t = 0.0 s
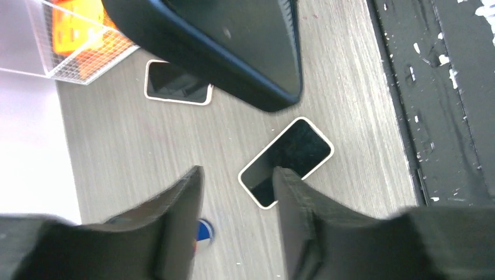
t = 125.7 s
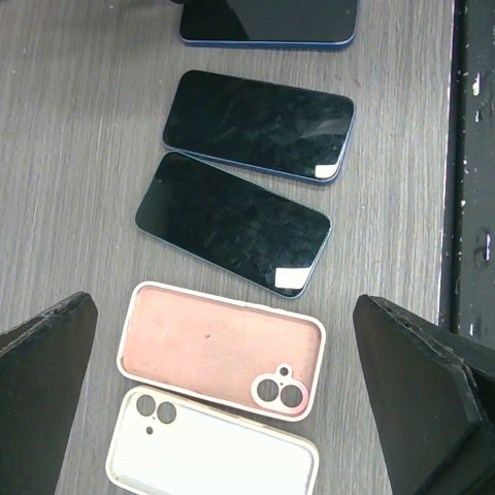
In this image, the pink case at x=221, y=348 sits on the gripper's left.
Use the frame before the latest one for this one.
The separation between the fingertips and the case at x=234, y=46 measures 9.1 cm.
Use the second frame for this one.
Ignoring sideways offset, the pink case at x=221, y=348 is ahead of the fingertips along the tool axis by 7.7 cm.
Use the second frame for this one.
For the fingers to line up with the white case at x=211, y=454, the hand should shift 1.8 cm left.
